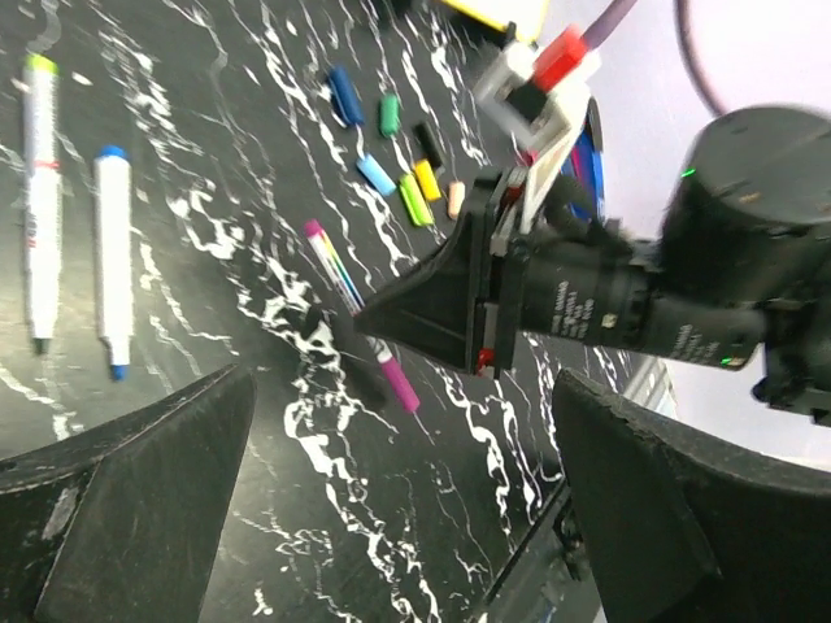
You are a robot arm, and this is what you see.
- Let me know the length of the white marker barrel at pixel (111, 162). Use millimetres. Answer in a sentence.
- It's about 112 millimetres long.
- Depth of the white marker barrel at pixel (111, 162) from the viewer in millimetres? Tell me briefly.
- 241 millimetres or so.
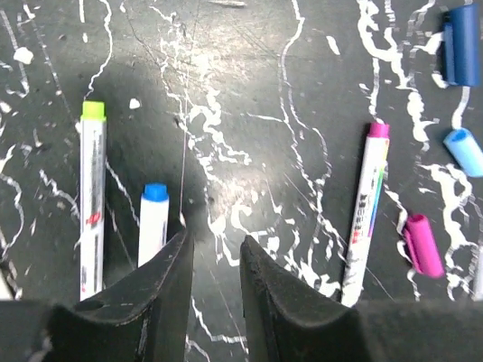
- Depth of the pink cap at pixel (422, 249) from the viewer in millimetres? Tell me briefly.
- 212 millimetres or so.
